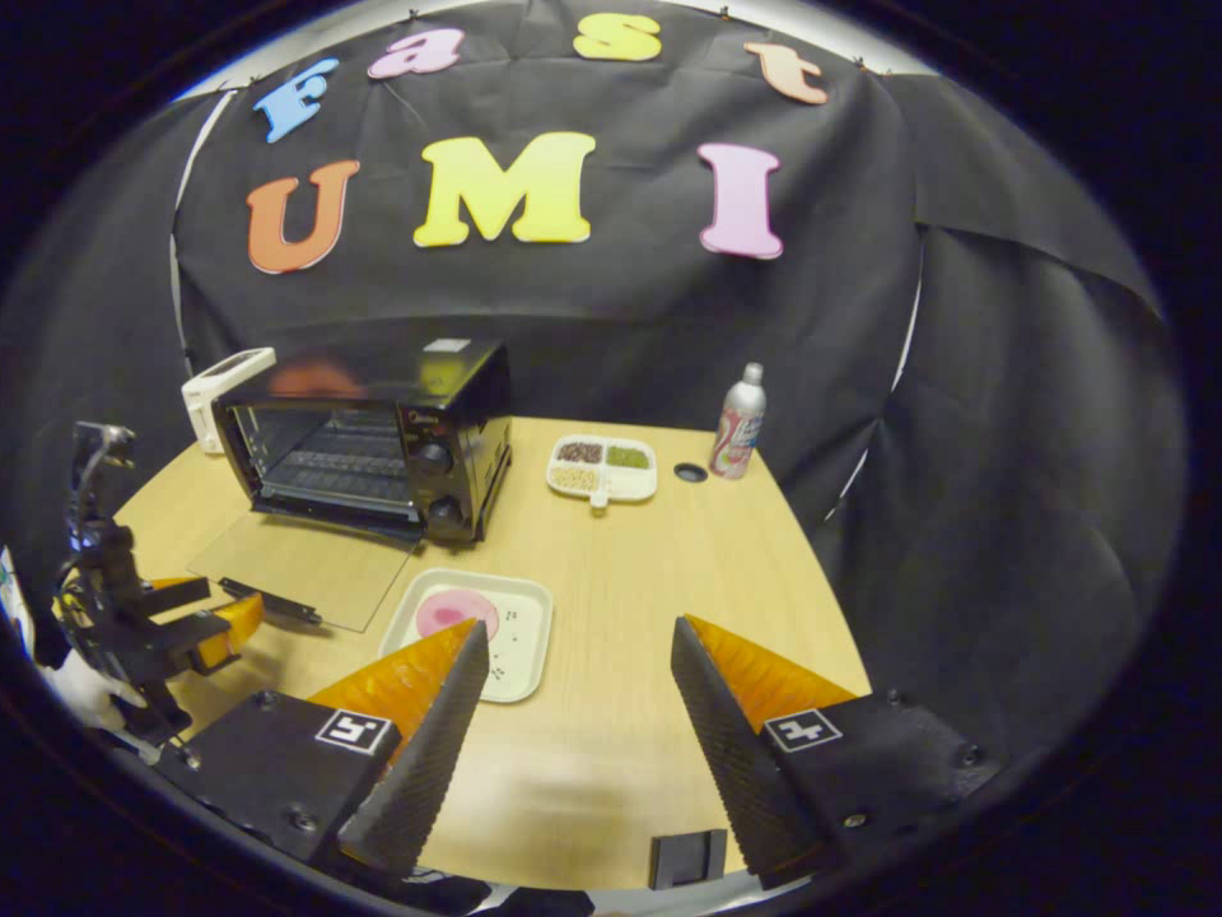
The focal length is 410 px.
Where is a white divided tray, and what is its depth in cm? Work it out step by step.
Pixel: (619, 482)
Endpoints: (546, 466), (657, 478)
Span in the image = sqrt((657 - 546)^2 + (478 - 466)^2) = 112 px
True span ≈ 16.1 cm
Distance = focal length * true span / span in the image = 410 * 16.1 / 112 = 58.9 cm
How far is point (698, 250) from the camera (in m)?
0.620
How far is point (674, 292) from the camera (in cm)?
66.8
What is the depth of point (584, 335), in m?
0.732
